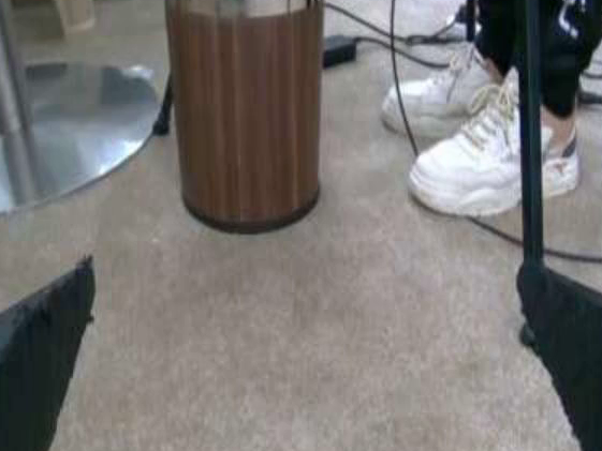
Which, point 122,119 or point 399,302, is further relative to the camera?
point 122,119

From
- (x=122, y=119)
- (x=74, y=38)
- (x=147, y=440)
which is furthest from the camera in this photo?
(x=74, y=38)

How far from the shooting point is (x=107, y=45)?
1.400 metres

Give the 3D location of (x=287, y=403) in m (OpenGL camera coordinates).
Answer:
(-0.017, -0.144, -0.553)

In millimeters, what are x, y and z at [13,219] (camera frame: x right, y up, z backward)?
(-454, 8, -790)

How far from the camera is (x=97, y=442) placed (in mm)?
506

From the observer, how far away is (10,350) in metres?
0.080

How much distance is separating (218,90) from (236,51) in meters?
0.048

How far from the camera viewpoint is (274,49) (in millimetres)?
683

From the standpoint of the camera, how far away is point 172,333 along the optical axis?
2.040ft

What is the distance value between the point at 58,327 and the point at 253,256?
63.9cm

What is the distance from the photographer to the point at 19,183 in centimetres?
85.4

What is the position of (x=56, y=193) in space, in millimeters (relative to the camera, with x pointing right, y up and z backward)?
(-404, 40, -834)

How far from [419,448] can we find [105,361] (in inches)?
13.98

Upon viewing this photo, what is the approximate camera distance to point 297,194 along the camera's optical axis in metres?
0.782

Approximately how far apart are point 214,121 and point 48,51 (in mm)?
888

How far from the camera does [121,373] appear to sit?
574mm

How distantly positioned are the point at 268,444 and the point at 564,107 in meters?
0.599

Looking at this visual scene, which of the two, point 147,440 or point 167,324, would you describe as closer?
point 147,440

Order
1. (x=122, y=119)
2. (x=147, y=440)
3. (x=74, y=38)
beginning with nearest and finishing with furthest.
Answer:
(x=147, y=440) < (x=122, y=119) < (x=74, y=38)

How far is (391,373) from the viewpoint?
0.588m

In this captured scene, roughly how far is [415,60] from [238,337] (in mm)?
874

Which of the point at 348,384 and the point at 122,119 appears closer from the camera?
the point at 348,384
